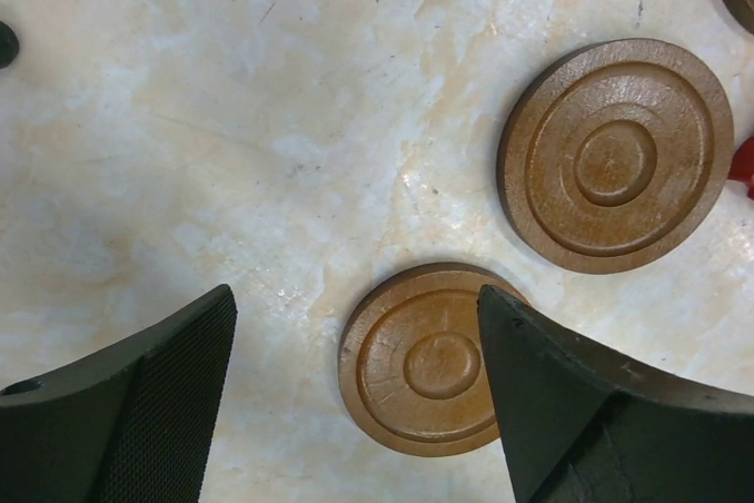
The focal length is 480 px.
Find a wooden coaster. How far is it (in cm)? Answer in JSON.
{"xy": [617, 136], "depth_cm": 22.4}
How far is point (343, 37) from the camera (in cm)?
20.9
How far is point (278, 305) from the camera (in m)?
0.243
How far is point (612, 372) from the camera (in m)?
0.083
